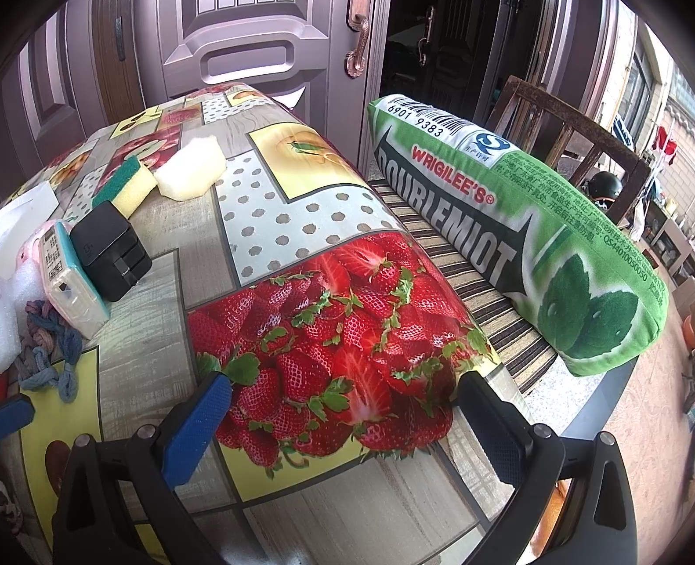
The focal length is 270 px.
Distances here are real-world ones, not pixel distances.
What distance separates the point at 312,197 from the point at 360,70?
87.3 cm

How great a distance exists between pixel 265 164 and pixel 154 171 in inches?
5.66

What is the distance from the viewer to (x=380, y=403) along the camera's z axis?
105 mm

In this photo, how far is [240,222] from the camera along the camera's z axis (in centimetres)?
17.5

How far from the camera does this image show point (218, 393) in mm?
92

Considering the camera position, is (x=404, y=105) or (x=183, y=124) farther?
(x=404, y=105)

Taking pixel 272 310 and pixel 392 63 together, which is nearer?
pixel 272 310

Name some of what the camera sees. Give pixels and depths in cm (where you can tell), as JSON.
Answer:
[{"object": "black charger", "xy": [110, 256]}, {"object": "green pillow", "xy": [523, 243], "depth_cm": 30.6}, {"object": "tissue pack", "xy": [70, 279]}]

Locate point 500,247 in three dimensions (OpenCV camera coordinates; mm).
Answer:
(218, -53, 343)

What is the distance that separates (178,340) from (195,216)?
0.104m

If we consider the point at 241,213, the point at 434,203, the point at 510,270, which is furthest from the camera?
the point at 434,203

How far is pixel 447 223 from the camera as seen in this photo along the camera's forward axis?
1.400ft

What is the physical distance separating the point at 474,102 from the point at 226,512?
178.8 centimetres

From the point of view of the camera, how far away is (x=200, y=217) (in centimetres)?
18.0

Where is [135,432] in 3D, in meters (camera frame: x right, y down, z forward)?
(-0.069, 0.048, 0.057)

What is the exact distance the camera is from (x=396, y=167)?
1.584ft

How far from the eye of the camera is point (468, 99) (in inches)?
48.40

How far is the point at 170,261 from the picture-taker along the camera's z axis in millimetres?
152
